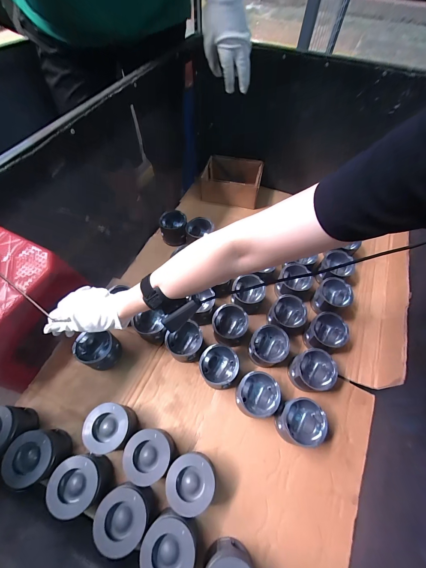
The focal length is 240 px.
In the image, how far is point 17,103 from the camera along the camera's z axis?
0.614 m

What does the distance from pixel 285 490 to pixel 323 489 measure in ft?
0.256

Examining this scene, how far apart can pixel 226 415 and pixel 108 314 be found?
0.344 m

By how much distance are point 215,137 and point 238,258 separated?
75.6cm

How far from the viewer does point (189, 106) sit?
71.6 centimetres

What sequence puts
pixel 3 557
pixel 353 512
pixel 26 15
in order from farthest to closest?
pixel 26 15 > pixel 353 512 > pixel 3 557

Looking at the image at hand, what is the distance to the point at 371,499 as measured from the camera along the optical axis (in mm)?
438

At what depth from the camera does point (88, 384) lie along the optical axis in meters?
0.569

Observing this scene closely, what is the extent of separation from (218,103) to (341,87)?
1.090ft

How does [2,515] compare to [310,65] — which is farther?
[310,65]

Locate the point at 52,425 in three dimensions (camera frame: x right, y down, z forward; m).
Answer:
(-0.349, 0.307, 0.526)

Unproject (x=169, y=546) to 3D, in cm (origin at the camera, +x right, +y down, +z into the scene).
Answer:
(-7.0, 42.3, 39.2)

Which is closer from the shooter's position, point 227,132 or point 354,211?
point 354,211

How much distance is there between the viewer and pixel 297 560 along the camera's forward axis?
1.395ft

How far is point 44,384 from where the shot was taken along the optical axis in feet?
1.845

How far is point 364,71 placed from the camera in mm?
549

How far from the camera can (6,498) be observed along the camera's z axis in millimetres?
395

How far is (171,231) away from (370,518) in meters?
0.756

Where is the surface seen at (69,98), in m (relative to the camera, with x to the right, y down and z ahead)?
(-0.376, -0.485, 0.635)

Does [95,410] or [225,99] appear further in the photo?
[225,99]

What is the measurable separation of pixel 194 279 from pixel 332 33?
5.507ft

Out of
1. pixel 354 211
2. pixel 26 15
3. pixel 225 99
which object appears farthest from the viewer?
pixel 225 99

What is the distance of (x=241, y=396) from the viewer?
1.641 ft
